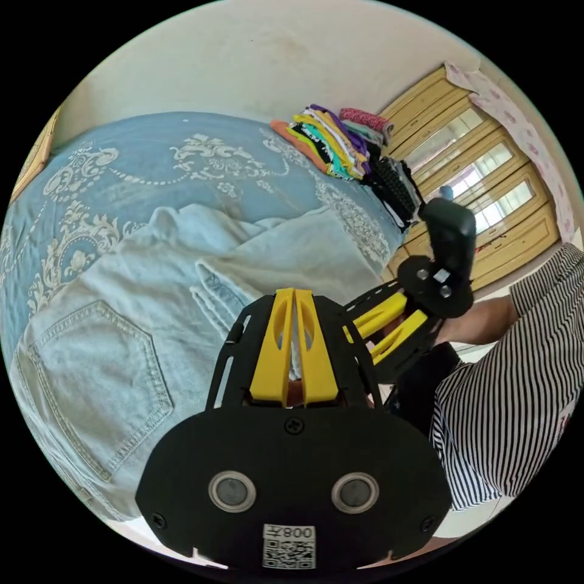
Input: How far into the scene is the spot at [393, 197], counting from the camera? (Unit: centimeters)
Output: It's about 100 centimeters away.
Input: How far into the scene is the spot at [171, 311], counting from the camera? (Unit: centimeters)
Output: It's about 21 centimeters away.
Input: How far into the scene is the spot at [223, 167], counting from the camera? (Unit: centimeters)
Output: It's about 41 centimeters away.
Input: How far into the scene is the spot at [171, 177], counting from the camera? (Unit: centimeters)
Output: It's about 30 centimeters away.
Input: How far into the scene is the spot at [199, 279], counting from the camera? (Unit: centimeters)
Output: It's about 25 centimeters away.
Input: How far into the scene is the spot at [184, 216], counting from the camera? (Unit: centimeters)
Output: It's about 26 centimeters away.
